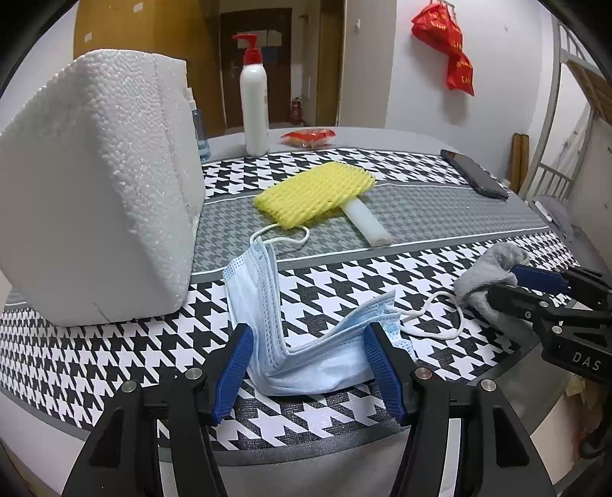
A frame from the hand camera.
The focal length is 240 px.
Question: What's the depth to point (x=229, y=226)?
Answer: 20.7 centimeters.

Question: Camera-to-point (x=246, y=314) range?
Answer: 13.2 centimeters.

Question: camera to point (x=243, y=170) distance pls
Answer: 29.2 centimeters.

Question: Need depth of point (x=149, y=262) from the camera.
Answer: 10.5 centimeters.

